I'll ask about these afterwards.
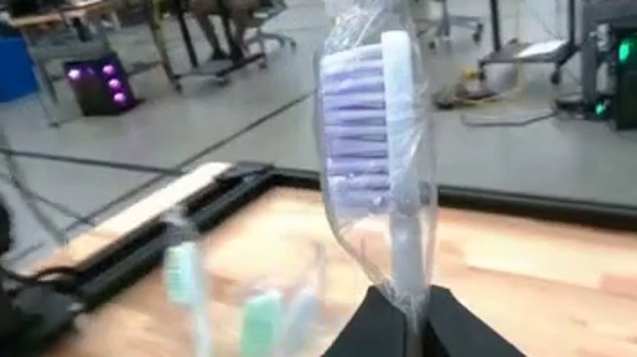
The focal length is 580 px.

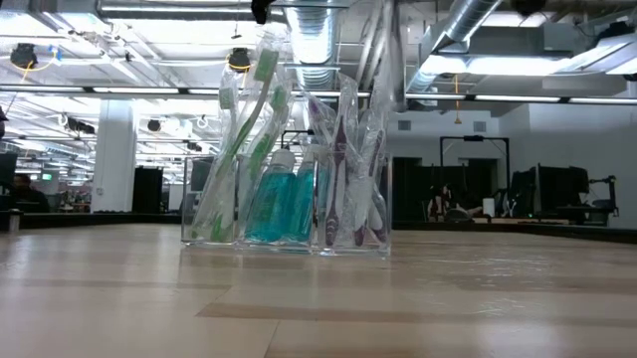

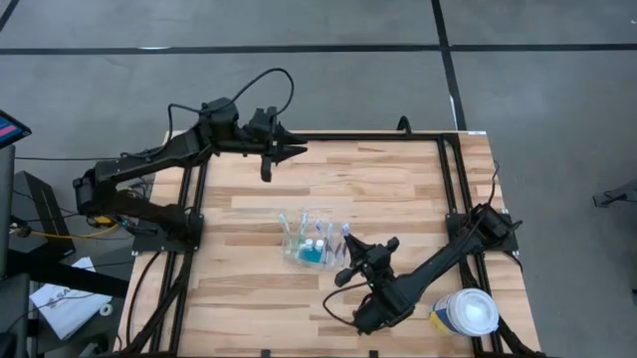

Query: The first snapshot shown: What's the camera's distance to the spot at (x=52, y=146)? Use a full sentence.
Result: The z-distance from the camera to the spot at (x=52, y=146) is 4.64 m.
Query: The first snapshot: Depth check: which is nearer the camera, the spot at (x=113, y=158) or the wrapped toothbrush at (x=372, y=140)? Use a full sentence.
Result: From the camera's viewpoint, the closer of the spot at (x=113, y=158) and the wrapped toothbrush at (x=372, y=140) is the wrapped toothbrush at (x=372, y=140).
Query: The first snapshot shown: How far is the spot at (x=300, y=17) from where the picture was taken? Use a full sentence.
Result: The estimated depth of the spot at (x=300, y=17) from the camera is 6.81 m.
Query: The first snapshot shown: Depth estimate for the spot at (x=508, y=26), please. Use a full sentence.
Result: Measured from the camera, the spot at (x=508, y=26) is 4.31 m away.
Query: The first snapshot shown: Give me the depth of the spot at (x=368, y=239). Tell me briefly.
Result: The spot at (x=368, y=239) is at a depth of 0.10 m.
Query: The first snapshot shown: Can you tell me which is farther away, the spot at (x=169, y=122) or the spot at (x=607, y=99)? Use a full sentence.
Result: Between the spot at (x=169, y=122) and the spot at (x=607, y=99), the object deeper in the scene is the spot at (x=169, y=122).
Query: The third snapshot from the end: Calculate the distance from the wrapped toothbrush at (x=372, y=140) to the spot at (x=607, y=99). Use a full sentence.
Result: The spot at (x=607, y=99) lies at a distance from the wrapped toothbrush at (x=372, y=140) of about 3.34 m.
